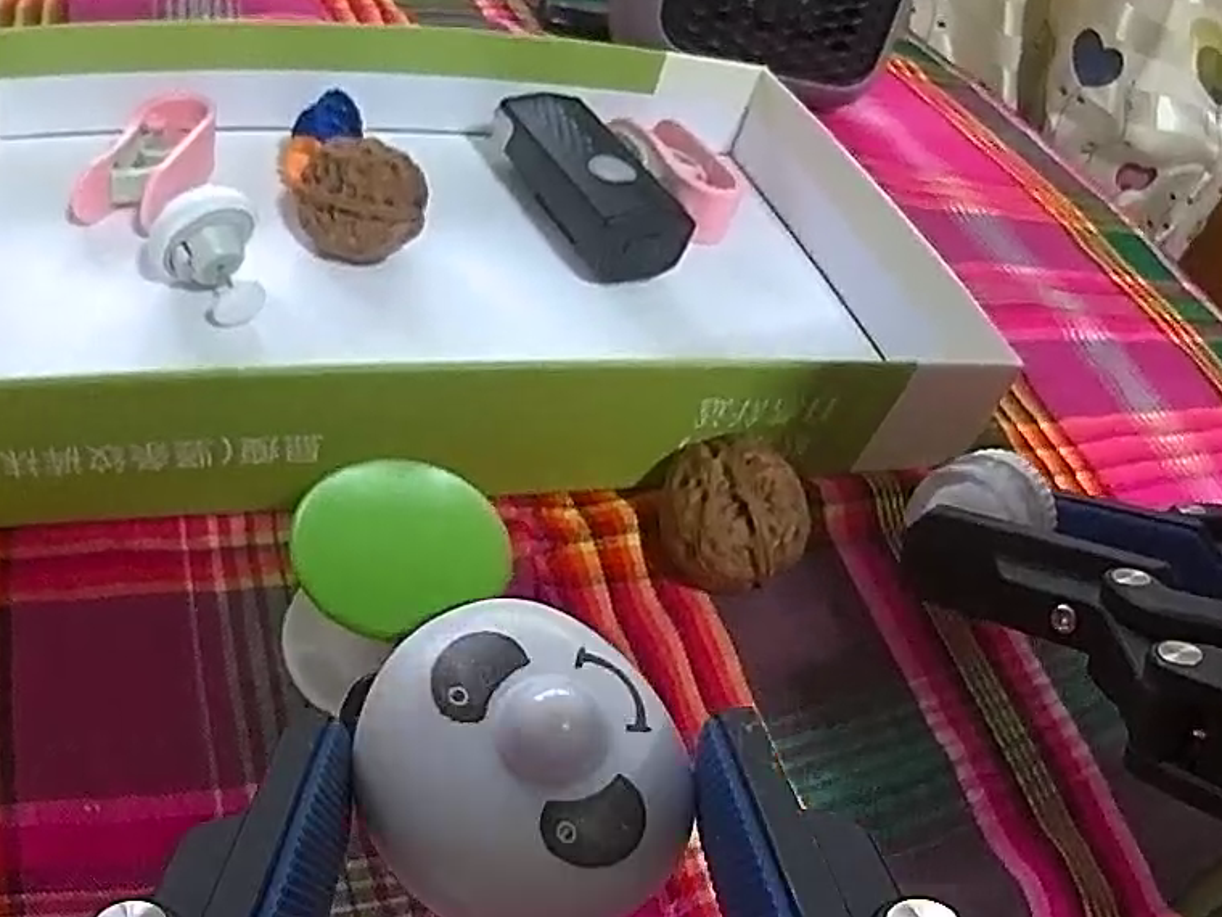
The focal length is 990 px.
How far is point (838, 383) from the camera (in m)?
0.20
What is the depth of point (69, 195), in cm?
23.0
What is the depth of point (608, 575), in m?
0.19
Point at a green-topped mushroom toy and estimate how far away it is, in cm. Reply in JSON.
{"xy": [397, 549], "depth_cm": 14.5}
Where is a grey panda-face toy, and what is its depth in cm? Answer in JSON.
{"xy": [523, 798], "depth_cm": 11.1}
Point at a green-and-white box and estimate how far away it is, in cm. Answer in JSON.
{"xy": [362, 433], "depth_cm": 16.9}
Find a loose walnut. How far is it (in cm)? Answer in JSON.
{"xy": [735, 509], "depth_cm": 18.1}
